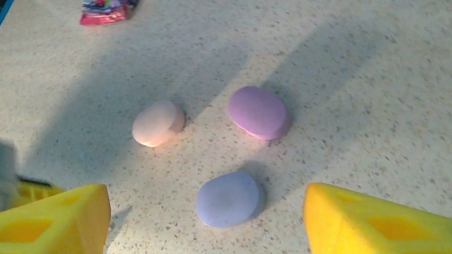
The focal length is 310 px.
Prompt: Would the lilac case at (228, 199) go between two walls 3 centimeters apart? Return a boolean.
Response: false

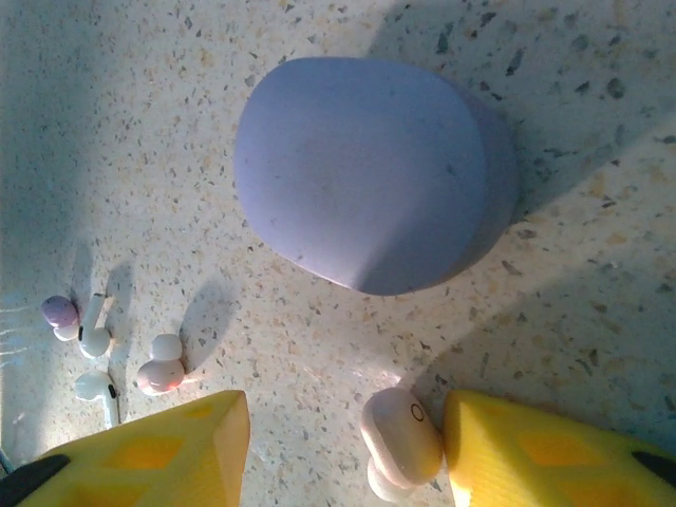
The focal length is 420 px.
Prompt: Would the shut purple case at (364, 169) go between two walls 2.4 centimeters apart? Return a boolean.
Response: false

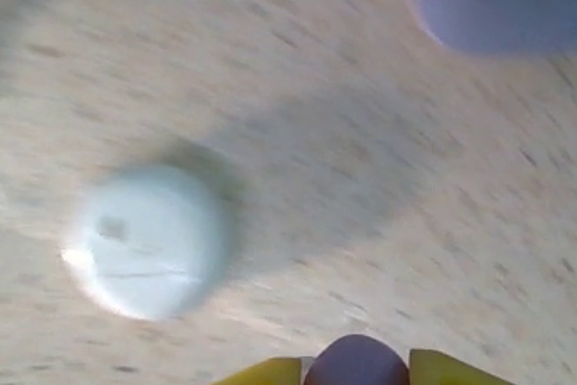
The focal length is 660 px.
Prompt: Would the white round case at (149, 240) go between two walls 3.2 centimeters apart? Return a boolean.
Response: false

